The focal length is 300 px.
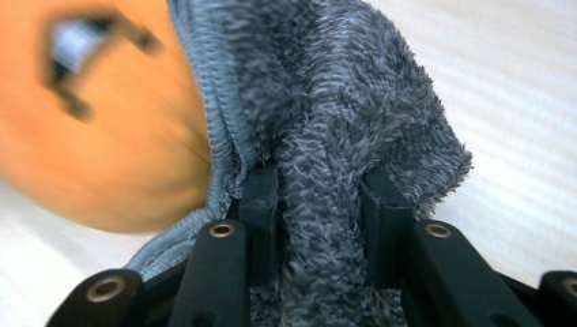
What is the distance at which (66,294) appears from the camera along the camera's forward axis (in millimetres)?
151

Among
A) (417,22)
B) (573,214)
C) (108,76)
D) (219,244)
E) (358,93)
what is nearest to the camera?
(219,244)

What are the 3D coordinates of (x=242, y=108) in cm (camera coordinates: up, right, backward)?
(1.5, -1.3, -8.2)

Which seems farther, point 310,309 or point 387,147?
point 387,147

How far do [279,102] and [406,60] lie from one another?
0.045 m

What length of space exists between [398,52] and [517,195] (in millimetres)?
119

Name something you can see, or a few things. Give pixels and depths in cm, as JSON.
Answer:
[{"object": "orange plush toy", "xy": [102, 136], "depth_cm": 11.1}, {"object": "grey cloth", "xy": [320, 198], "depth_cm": 8.0}]

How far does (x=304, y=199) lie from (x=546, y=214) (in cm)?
14.9

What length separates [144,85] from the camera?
0.359 ft

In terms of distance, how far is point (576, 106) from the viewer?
17.4 centimetres

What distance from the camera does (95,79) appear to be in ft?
0.358

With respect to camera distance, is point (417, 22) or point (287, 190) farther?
point (417, 22)

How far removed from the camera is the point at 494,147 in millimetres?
167

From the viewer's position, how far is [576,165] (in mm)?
161

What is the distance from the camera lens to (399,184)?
102 mm

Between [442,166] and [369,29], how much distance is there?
0.057 meters

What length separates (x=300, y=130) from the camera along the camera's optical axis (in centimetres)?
8.7

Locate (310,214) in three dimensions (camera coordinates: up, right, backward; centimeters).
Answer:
(-1.4, 0.6, -7.9)
